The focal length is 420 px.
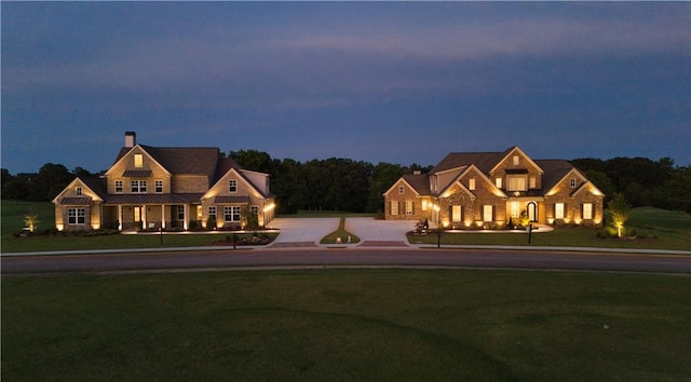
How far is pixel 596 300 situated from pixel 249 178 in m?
36.8

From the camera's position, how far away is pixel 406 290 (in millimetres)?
14562

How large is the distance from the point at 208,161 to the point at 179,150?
3880 mm

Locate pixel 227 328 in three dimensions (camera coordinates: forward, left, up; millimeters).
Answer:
(10773, 3005, -3499)

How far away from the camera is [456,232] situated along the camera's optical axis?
36.2 metres

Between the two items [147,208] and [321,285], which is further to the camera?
[147,208]

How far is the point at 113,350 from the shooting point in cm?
941

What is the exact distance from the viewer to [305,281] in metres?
16.1

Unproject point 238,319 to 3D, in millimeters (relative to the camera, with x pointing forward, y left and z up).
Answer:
(11484, 2911, -3496)

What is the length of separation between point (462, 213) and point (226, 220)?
880 inches

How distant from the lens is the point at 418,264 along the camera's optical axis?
20.2 meters

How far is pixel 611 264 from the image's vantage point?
67.6 feet

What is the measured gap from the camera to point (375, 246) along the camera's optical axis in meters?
27.1

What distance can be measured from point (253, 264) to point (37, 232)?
25.7 metres

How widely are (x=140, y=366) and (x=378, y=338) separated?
509cm

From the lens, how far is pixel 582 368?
8250 mm

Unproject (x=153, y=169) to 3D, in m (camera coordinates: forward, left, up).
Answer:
(41.66, 18.83, 2.07)

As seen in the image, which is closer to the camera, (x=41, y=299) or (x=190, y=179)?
(x=41, y=299)

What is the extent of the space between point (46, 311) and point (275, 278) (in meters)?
7.34

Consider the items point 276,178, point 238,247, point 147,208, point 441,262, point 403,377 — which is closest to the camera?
point 403,377

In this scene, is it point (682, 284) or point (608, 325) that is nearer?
point (608, 325)

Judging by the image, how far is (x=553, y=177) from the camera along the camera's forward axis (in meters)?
43.3

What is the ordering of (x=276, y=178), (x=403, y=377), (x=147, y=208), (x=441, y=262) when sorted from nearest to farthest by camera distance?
(x=403, y=377), (x=441, y=262), (x=147, y=208), (x=276, y=178)
